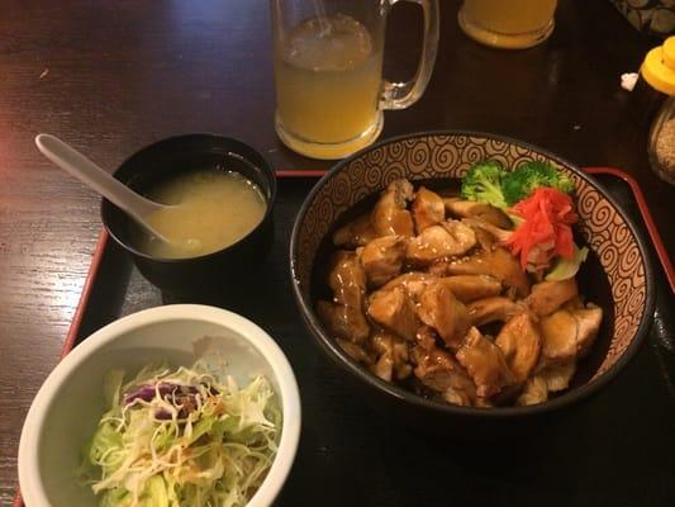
Input: What is the distance between the camera and the broccoli floret @ (533, 181), in m? Tell me briefly.
Output: The broccoli floret @ (533, 181) appears at a camera distance of 0.502m.
Input: farther from camera: the point at (127, 356) than the point at (27, 197)? (Y/N)
Output: N.
Input: Estimate how far from the lens the white plastic spoon is. I need it in m. Tell me briefly.
Output: In camera coordinates, the white plastic spoon has a depth of 0.501m.
